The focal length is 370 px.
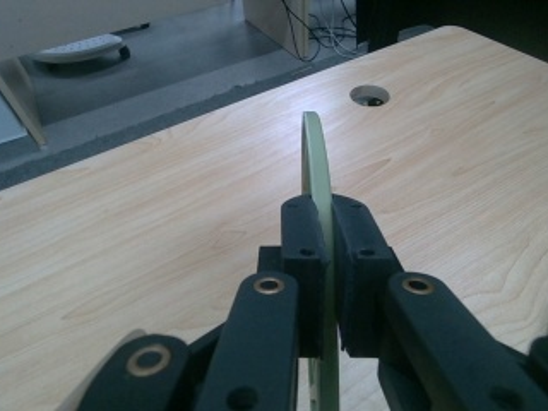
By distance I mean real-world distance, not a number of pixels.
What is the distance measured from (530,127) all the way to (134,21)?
1.30 metres

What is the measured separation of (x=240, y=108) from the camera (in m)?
0.46

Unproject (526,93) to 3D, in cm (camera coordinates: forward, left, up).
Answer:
(44.8, -31.2, 13.8)

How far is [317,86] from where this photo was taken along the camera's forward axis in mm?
480

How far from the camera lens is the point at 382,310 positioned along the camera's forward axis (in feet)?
0.26

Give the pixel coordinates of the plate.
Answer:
(312, 161)

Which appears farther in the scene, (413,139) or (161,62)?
(161,62)

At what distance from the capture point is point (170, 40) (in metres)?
1.90

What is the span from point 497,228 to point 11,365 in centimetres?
39.5

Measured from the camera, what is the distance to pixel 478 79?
47.2 cm

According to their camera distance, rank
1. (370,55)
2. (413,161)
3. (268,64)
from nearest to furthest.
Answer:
(413,161)
(370,55)
(268,64)

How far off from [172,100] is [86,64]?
0.57 meters

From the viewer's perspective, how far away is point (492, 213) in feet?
1.08

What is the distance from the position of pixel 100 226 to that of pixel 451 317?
340 mm

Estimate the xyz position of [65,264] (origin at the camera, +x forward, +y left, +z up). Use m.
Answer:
(0.319, 0.177, -0.050)

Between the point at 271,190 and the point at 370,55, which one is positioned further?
the point at 370,55

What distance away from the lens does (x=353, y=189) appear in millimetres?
357

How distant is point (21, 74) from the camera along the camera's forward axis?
152.4 centimetres
